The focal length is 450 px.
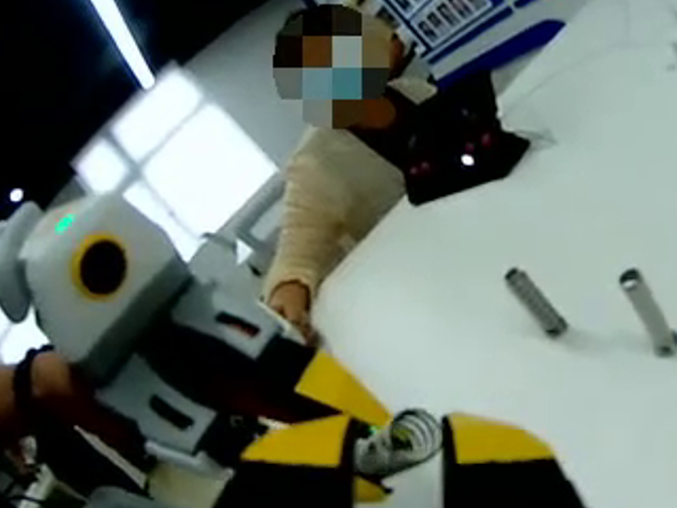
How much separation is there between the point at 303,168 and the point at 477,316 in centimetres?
60.1

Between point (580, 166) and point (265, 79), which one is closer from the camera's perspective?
point (580, 166)

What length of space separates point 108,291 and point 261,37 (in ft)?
15.886

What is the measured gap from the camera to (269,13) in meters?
4.335

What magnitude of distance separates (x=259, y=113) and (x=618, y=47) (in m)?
4.236

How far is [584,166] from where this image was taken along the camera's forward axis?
0.386 m

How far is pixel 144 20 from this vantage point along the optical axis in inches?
137.33

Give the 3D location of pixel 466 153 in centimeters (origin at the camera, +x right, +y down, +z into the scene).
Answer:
(17.1, -13.4, 56.7)

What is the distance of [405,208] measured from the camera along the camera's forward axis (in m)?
0.747

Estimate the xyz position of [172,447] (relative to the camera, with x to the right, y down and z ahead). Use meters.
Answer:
(-0.065, 0.075, 0.151)

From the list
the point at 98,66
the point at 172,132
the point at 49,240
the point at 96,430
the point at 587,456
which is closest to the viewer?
the point at 49,240

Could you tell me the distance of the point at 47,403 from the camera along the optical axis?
0.223 m

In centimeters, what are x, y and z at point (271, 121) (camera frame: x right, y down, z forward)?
(-71.4, -135.1, 443.7)

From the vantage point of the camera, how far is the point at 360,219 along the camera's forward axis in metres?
0.869

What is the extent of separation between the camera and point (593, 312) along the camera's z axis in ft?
0.823

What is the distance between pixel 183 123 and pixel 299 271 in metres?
4.031

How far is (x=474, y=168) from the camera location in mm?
561

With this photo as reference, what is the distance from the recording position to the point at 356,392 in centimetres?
15.5

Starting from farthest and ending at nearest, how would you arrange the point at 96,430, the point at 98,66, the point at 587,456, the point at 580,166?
the point at 98,66, the point at 580,166, the point at 96,430, the point at 587,456

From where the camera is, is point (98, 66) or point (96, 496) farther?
point (98, 66)

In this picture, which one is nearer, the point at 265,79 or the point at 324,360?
the point at 324,360

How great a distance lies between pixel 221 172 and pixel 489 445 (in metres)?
4.549

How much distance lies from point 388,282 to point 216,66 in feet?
14.519
